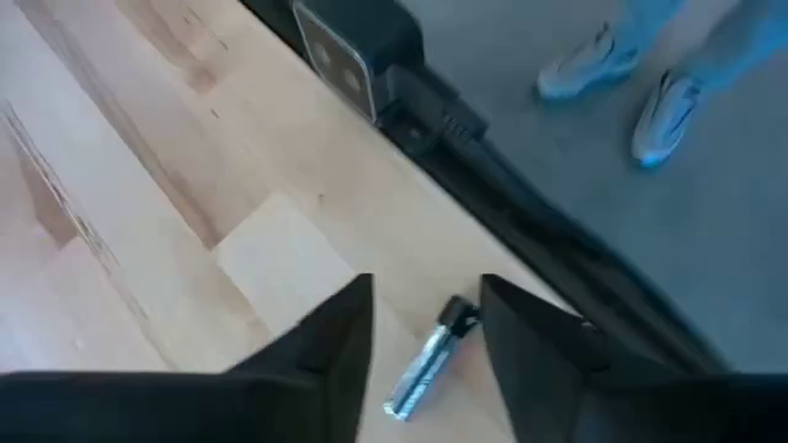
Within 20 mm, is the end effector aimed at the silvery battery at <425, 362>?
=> no
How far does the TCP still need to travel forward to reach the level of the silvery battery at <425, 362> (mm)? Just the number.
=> 30
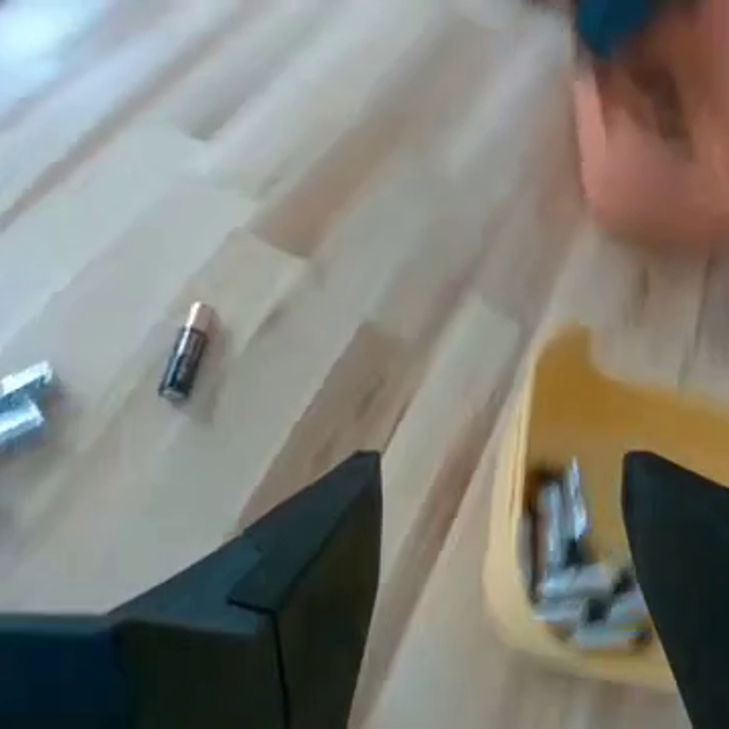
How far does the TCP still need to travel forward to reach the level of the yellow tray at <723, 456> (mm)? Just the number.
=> 226
